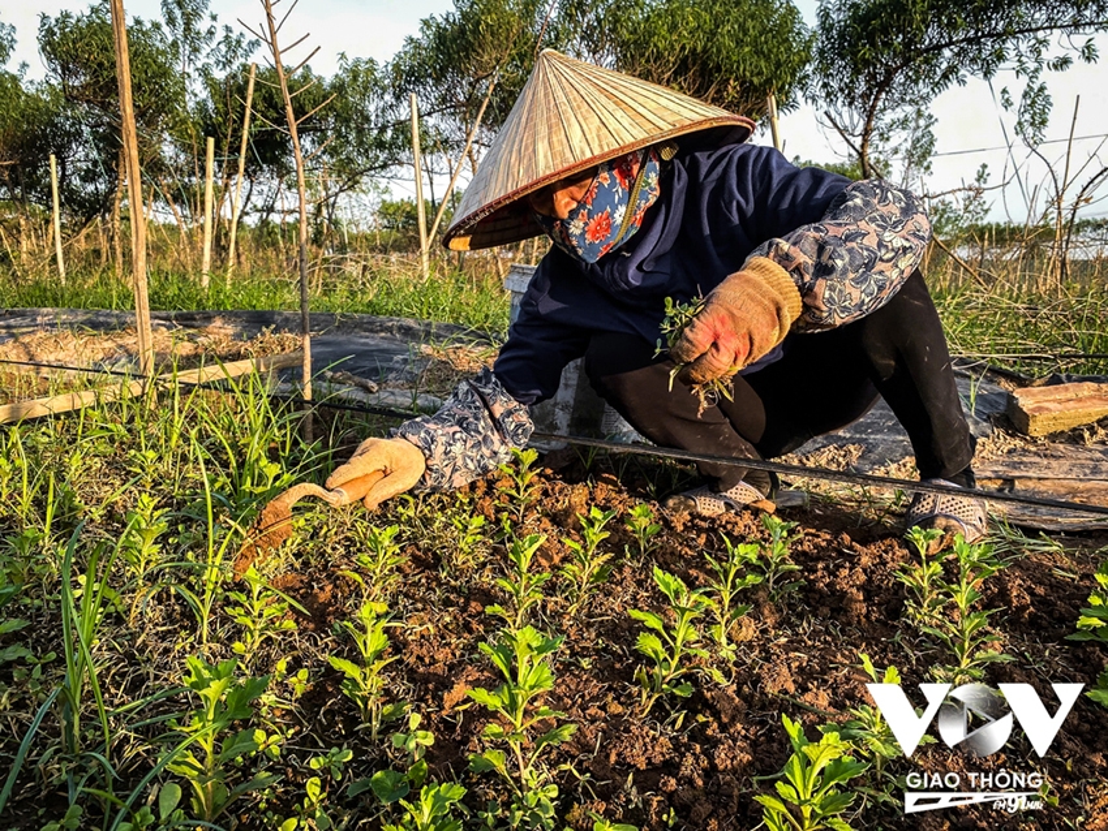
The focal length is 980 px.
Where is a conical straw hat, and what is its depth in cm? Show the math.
Position in the image: (568, 141)
Edges: (443, 240), (668, 89)
Size in pixels = sqrt((668 - 443)**2 + (240 - 89)**2) = 271 px
True size ~ 37.2 cm
Distance = focal length * true size / size in pixels = 980 * 37.2 / 271 = 134.5 cm
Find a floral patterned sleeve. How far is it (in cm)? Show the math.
Position in the image: (853, 253)
Edges: (794, 324), (918, 199)
Size in pixels = sqrt((918 - 794)**2 + (324 - 199)**2) = 176 px
True size ~ 21.7 cm
Distance = focal length * true size / size in pixels = 980 * 21.7 / 176 = 120.8 cm
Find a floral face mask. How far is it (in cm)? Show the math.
Position in the image: (608, 207)
Edges: (563, 250), (657, 158)
Size in pixels = sqrt((657 - 563)**2 + (250 - 158)**2) = 132 px
True size ~ 18.8 cm
Distance = focal length * true size / size in pixels = 980 * 18.8 / 132 = 139.6 cm
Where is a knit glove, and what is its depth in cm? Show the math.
Position in the image: (738, 322)
Edges: (679, 379), (787, 274)
Size in pixels = sqrt((787 - 679)**2 + (379 - 274)**2) = 151 px
True size ~ 17.6 cm
Distance = focal length * true size / size in pixels = 980 * 17.6 / 151 = 114.2 cm
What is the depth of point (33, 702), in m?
1.094
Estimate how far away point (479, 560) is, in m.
1.355
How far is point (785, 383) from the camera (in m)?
1.571
